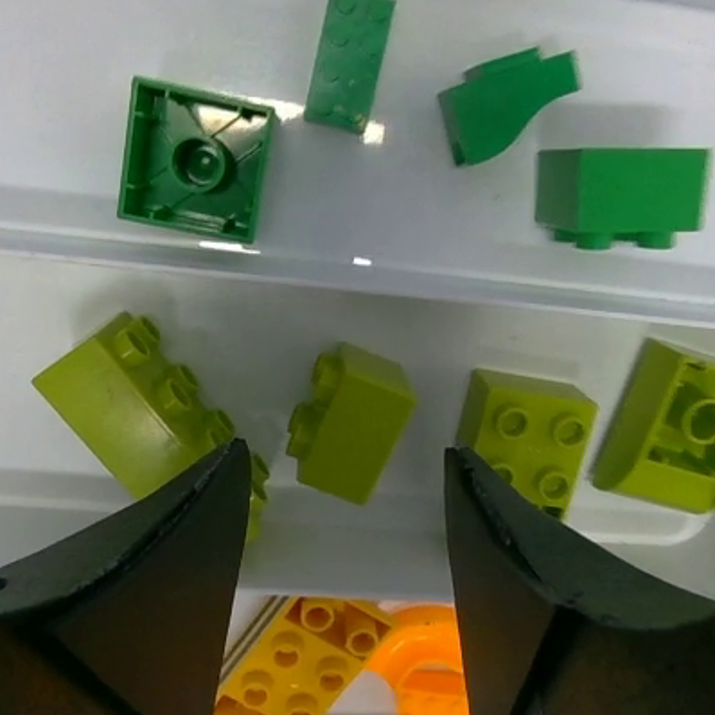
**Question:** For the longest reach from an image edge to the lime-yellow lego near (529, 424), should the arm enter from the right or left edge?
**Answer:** Left

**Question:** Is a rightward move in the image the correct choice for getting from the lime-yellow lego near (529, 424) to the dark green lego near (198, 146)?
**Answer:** No

